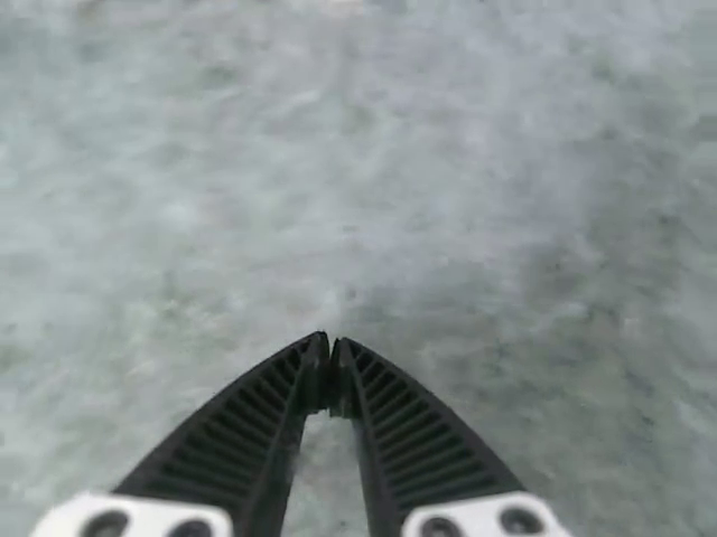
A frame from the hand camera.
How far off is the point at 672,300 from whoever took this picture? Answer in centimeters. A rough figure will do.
That's 14 centimeters.
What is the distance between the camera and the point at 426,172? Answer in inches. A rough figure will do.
That's 6 inches.
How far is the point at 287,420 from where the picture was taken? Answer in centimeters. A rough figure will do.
That's 10 centimeters.
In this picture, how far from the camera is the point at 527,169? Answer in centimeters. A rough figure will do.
Depth: 14 centimeters.
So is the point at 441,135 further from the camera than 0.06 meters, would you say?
Yep
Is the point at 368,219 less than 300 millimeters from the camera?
Yep
